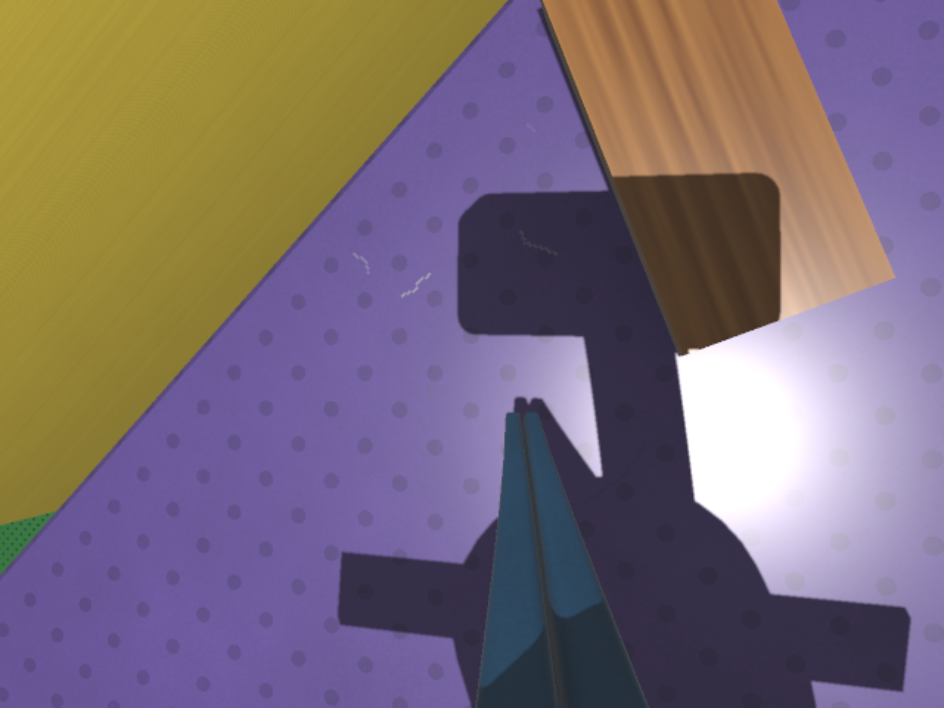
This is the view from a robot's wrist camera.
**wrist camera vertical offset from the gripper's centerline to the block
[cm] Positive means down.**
-4.8

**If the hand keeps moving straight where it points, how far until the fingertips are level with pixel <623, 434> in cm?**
0.9

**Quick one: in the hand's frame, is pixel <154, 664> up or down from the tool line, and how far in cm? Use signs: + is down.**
+6.3

